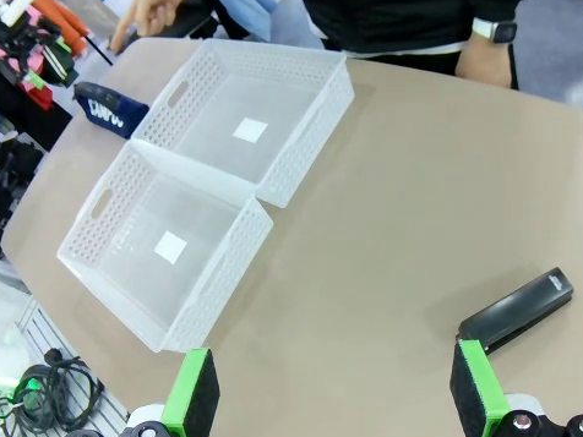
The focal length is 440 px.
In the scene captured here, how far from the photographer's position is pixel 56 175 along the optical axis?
0.875 metres

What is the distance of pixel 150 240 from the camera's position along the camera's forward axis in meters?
0.645

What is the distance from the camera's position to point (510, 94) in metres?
0.493

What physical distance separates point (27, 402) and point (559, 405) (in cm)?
94.1

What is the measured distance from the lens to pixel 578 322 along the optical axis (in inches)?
13.88

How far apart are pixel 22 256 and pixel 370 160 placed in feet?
2.374

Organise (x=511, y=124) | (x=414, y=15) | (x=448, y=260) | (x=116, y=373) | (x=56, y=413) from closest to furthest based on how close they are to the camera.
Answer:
(x=448, y=260), (x=511, y=124), (x=116, y=373), (x=414, y=15), (x=56, y=413)

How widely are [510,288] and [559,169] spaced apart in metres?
0.150

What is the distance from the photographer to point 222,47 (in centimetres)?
69.4

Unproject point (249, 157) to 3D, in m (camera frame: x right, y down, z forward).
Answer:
(-0.061, -0.088, 0.632)

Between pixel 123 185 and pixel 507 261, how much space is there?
0.558 metres

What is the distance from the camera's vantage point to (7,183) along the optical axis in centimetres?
284.2

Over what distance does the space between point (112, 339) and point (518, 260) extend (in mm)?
543

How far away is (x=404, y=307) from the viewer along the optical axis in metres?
0.439

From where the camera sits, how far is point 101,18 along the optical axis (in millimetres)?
3130

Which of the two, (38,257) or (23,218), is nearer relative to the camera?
(38,257)

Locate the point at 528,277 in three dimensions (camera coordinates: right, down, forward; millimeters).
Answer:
(234, 58, 395)

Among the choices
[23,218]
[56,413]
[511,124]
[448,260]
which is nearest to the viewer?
[448,260]

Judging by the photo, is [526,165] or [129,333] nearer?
[526,165]

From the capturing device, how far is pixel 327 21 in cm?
71.2

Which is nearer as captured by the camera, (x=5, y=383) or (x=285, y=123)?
(x=285, y=123)

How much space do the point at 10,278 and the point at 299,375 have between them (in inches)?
88.23

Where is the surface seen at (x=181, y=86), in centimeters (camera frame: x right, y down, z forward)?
(-19.3, -23.0, 73.8)
